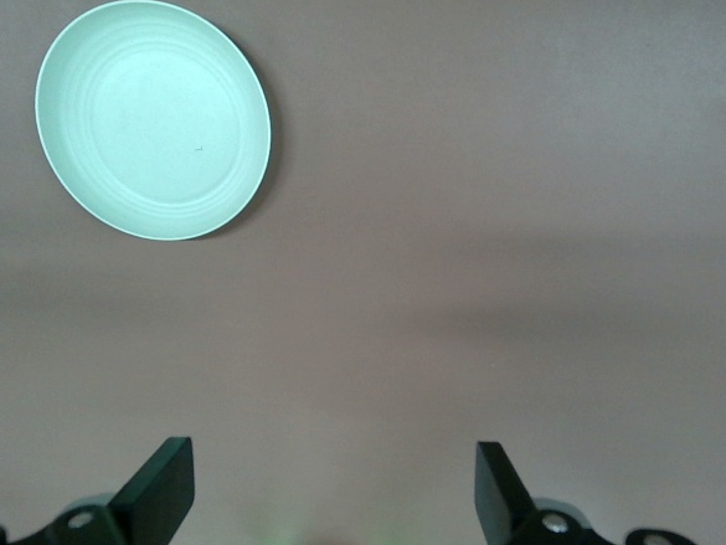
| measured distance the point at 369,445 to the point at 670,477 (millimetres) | 408 |
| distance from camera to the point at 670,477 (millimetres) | 628 |
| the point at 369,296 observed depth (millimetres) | 550 |
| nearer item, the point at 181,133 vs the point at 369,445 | point at 181,133 |
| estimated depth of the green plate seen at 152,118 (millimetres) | 490 |
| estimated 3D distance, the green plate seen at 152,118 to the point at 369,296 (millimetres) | 294 |
